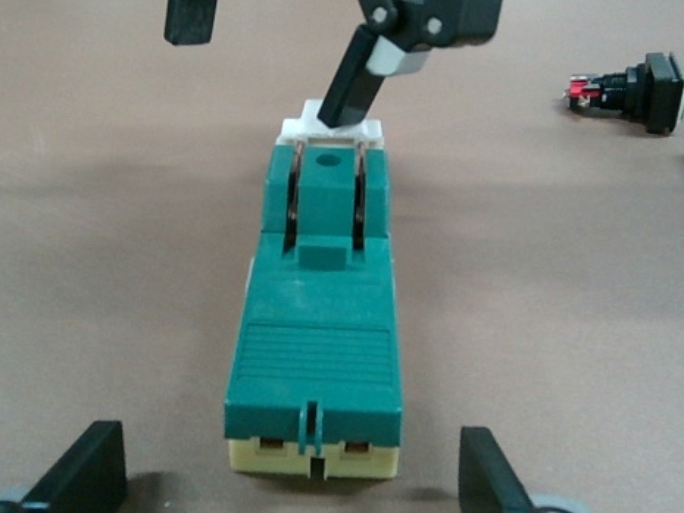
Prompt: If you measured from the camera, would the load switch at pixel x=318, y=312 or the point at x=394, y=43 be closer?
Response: the load switch at pixel x=318, y=312

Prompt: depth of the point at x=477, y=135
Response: 0.324 m

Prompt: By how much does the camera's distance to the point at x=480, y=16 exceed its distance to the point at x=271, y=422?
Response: 0.053 m

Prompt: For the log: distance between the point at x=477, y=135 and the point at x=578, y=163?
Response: 0.056 m

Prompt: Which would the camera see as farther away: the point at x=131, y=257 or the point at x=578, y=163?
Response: the point at x=578, y=163

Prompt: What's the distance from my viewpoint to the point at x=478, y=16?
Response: 0.190 m

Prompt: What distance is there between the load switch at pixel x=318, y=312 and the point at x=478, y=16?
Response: 0.114 m

